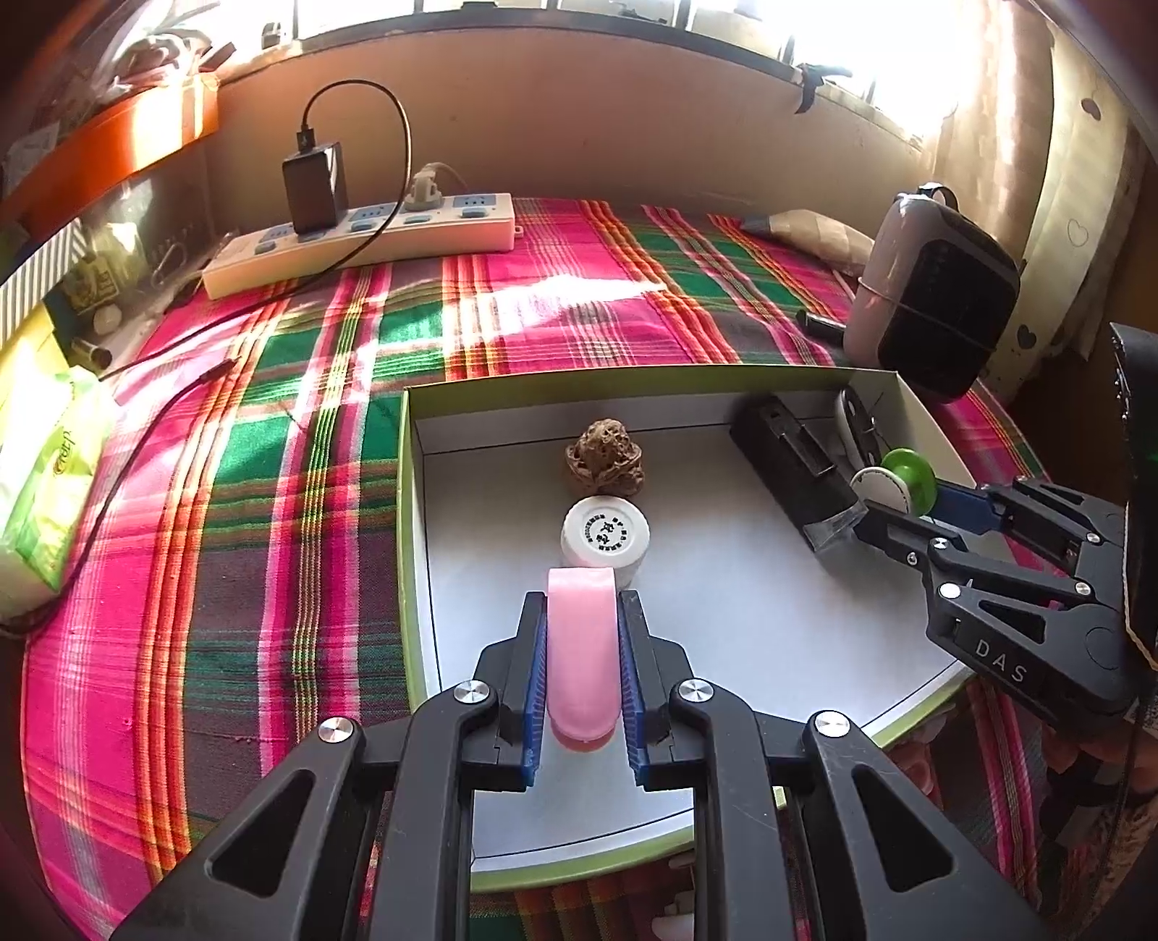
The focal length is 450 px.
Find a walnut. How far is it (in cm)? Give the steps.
Pixel: (604, 463)
Opposite edges: (584, 431), (630, 496)
Span in pixels = √((630 - 584)² + (496 - 431)²) = 80 px
Physical span ≈ 2.6 cm
Distance = focal length × physical span / span in pixels = 450 × 2.6 / 80 = 14.6 cm
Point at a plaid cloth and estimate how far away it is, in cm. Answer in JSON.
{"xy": [289, 404], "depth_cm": 17.8}
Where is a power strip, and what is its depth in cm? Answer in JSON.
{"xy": [401, 242], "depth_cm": 25.9}
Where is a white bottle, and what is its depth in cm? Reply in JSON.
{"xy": [606, 540], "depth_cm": 13.2}
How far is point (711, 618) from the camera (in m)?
0.140
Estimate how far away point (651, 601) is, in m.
0.142
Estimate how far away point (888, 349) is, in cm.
21.6
